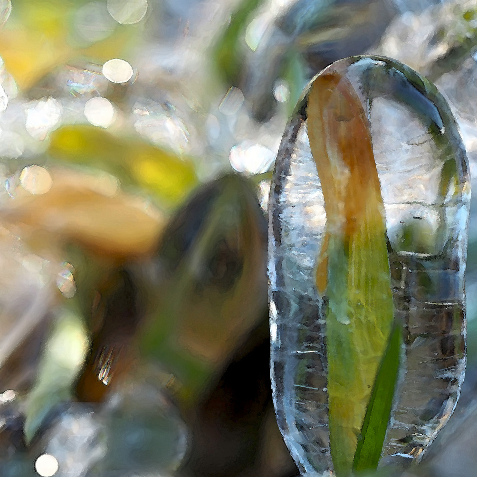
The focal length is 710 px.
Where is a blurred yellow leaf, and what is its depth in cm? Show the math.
Location: (126, 160)
Edges: (52, 134), (195, 185)
Apparent size = √((195 - 52)² + (185 - 134)²) = 152 px
Real size ≈ 1.2 cm
Depth = focal length · real size / apparent size = 710 · 1.2 / 152 = 5.6 cm
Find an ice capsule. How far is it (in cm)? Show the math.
Location: (365, 273)
Edges: (349, 468), (378, 60)
Apparent size = √((378 - 349)² + (468 - 60)²) = 409 px
Real size ≈ 2.5 cm
Depth = focal length · real size / apparent size = 710 · 2.5 / 409 = 4.3 cm
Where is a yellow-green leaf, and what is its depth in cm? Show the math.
Location: (348, 258)
Edges: (339, 74), (348, 469)
Apparent size = √((348 - 339)² + (469 - 74)²) = 395 px
Real size ≈ 2.4 cm
Depth = focal length · real size / apparent size = 710 · 2.4 / 395 = 4.3 cm
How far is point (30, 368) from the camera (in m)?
0.059
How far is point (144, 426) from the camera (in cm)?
5.5
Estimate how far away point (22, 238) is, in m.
0.062
